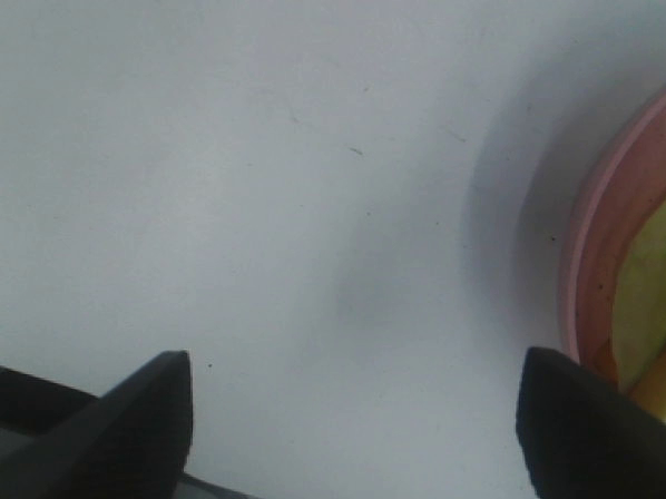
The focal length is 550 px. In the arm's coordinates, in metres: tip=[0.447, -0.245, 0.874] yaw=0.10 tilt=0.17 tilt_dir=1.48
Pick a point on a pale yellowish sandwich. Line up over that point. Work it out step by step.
Pale yellowish sandwich: at (656, 279)
Spot straight below the gripper: (340, 263)
Offset right in the picture ≈ 0.123 m
Offset up in the picture ≈ 0.000 m
Picture right, in the arm's axes = (cos(yaw), sin(yaw)) = (cos(0.10), sin(0.10)) = (0.995, 0.100)
Picture up, in the arm's axes = (-sin(yaw), cos(yaw)) = (-0.100, 0.995)
Move = offset right × picture right + offset up × picture up = 0.123 × (0.995, 0.100) + 0.000 × (-0.100, 0.995) = (0.122, 0.012) m
Goal = tip + move = (0.447, -0.245) + (0.122, 0.012) = (0.569, -0.233) m
Distance to move = √(0.122² + 0.012²) = 0.123 m
Lined up before the move (within 0.02 m)? 0.123 ≥ 0.02, so no
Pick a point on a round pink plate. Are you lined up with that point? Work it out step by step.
Round pink plate: at (583, 241)
Spot straight below the gripper: (340, 263)
Offset right in the picture ≈ 0.090 m
Offset up in the picture ≈ 0.016 m
Picture right, in the arm's axes = (cos(yaw), sin(yaw)) = (cos(0.10), sin(0.10)) = (0.995, 0.100)
Picture up, in the arm's axes = (-sin(yaw), cos(yaw)) = (-0.100, 0.995)
Move = offset right × picture right + offset up × picture up = 0.090 × (0.995, 0.100) + 0.016 × (-0.100, 0.995) = (0.088, 0.025) m
Goal = tip + move = (0.447, -0.245) + (0.088, 0.025) = (0.535, -0.220) m
Distance to move = √(0.088² + 0.025²) = 0.091 m
Lined up (within 0.02 m)? 0.091 ≥ 0.02, so no
